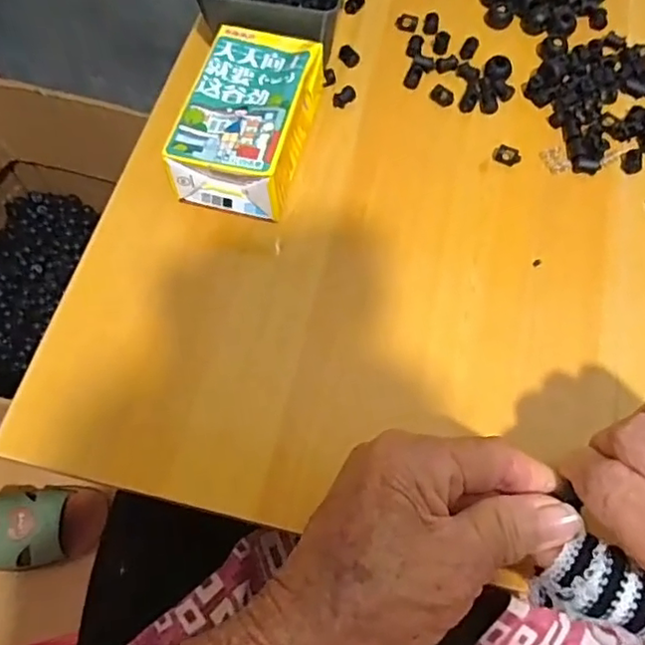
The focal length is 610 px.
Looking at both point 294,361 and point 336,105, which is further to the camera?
point 336,105

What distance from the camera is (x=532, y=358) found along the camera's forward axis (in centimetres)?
32.0

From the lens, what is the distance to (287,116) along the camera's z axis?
33.5cm

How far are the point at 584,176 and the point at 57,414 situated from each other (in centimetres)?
32.6

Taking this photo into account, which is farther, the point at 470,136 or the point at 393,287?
the point at 470,136

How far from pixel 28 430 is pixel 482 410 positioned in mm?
224

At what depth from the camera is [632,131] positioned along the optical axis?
0.381 meters

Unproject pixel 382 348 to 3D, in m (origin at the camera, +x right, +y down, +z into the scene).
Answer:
(0.032, 0.014, 0.321)

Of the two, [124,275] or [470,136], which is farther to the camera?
[470,136]

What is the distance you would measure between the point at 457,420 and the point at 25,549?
623 mm

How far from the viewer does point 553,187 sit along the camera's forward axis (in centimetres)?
36.9

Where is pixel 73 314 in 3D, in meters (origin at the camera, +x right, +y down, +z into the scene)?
(-0.131, -0.004, 0.321)

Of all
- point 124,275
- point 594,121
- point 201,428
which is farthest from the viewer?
point 594,121

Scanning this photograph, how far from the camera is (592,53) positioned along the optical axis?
40.9 cm

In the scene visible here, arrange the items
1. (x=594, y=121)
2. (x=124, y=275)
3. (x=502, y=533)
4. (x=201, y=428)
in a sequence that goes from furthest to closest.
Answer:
1. (x=594, y=121)
2. (x=124, y=275)
3. (x=201, y=428)
4. (x=502, y=533)

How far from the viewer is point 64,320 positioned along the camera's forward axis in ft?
1.049

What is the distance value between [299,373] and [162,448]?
77 mm

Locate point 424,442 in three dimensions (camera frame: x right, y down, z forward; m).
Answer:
(0.038, 0.045, 0.227)

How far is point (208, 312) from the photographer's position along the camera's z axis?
0.331m

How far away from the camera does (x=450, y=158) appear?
379 mm

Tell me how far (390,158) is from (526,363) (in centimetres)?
15.1

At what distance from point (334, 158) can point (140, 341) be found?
0.538 feet

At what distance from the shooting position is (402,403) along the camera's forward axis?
0.307 meters
